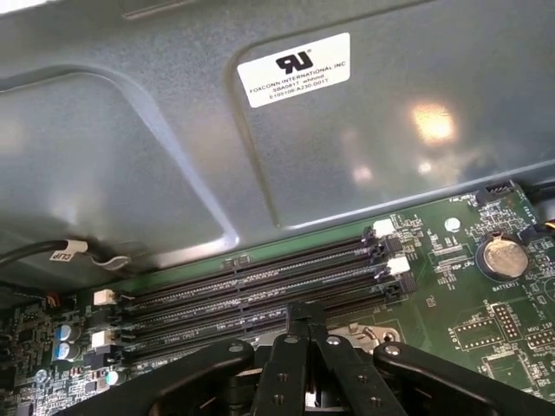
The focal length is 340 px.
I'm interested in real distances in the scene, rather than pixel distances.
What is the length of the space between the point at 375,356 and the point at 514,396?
0.115 ft

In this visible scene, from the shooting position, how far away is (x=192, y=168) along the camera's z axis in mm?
121

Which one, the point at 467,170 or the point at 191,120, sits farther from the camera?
the point at 467,170

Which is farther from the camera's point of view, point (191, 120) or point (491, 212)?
point (491, 212)

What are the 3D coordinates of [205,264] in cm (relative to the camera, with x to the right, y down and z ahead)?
(-4.0, 2.9, 18.9)

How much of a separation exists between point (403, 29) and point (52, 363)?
0.217 metres

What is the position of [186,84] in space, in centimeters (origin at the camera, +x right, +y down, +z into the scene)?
(-2.4, -3.3, 8.8)

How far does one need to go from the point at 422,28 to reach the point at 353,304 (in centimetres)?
12.4

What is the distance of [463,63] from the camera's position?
10.4 cm

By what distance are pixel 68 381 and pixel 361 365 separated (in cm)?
15.8

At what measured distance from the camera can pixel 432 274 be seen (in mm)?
172

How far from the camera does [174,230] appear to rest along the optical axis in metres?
0.166

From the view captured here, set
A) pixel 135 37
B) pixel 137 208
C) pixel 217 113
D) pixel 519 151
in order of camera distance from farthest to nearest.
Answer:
pixel 519 151 → pixel 137 208 → pixel 217 113 → pixel 135 37

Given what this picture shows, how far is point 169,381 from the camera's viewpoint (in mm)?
87

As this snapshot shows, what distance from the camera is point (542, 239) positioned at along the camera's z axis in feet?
0.567

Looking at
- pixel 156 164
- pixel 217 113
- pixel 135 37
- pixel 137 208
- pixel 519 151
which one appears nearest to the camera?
pixel 135 37

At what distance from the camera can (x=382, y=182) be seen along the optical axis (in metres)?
0.161

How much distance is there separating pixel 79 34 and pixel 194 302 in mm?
139

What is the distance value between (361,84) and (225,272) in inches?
4.78

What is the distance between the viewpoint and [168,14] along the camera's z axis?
7.1cm

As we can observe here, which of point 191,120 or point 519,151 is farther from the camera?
point 519,151

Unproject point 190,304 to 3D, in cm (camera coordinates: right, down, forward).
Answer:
(-4.6, 4.9, 18.0)

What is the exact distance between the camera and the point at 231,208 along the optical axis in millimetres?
151
